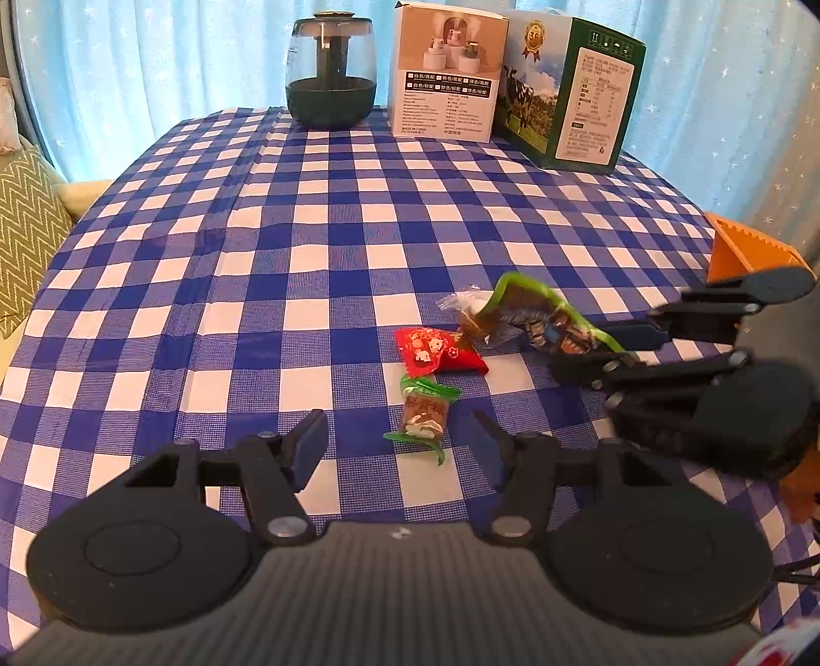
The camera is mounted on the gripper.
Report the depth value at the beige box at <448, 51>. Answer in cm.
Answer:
37 cm
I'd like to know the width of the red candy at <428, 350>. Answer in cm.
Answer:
2 cm
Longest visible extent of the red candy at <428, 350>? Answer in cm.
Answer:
4 cm
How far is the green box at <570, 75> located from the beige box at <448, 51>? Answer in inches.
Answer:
6 in
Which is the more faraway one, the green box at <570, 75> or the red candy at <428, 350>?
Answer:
The green box
